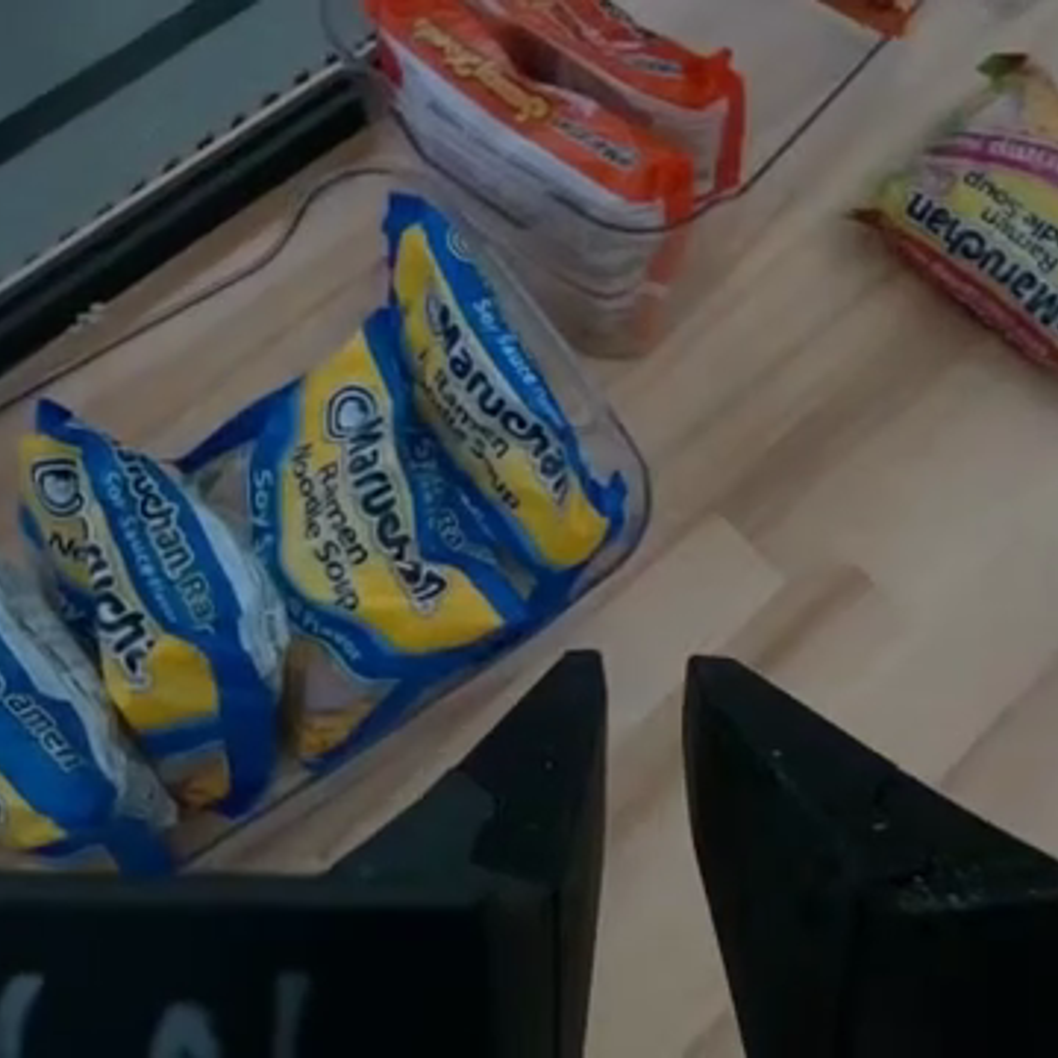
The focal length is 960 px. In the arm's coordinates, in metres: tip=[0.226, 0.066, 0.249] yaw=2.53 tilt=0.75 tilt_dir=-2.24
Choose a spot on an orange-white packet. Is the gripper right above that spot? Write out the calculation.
Orange-white packet: at (595, 48)
Going straight down, the gripper lands at: (563, 864)
Gap right in the image ≈ 0.005 m
Gap up in the image ≈ 0.263 m
Image right, in the arm's axes = (cos(yaw), sin(yaw)) = (cos(2.53), sin(2.53)) = (-0.819, 0.574)
Image up, in the arm's axes = (-sin(yaw), cos(yaw)) = (-0.574, -0.819)
Move = gap right * image right + gap up * image up = 0.005 * (-0.819, 0.574) + 0.263 * (-0.574, -0.819) = (-0.155, -0.213) m
Target = tip + move = (0.226, 0.066) + (-0.155, -0.213) = (0.071, -0.147) m
Length of the move = sqrt((-0.155)^2 + (-0.213)^2) = 0.263 m
Lined up (within 0.02 m)? 0.263 >= 0.02, so no
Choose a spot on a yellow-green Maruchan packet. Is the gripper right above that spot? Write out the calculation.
Yellow-green Maruchan packet: at (1050, 218)
Going straight down, the gripper lands at: (563, 864)
Gap right in the image ≈ 0.202 m
Gap up in the image ≈ 0.254 m
Image right, in the arm's axes = (cos(yaw), sin(yaw)) = (cos(2.53), sin(2.53)) = (-0.819, 0.574)
Image up, in the arm's axes = (-sin(yaw), cos(yaw)) = (-0.574, -0.819)
Move = gap right * image right + gap up * image up = 0.202 * (-0.819, 0.574) + 0.254 * (-0.574, -0.819) = (-0.311, -0.092) m
Target = tip + move = (0.226, 0.066) + (-0.311, -0.092) = (-0.085, -0.026) m
Length of the move = sqrt((-0.311)^2 + (-0.092)^2) = 0.324 m
Lined up (within 0.02 m)? 0.324 >= 0.02, so no
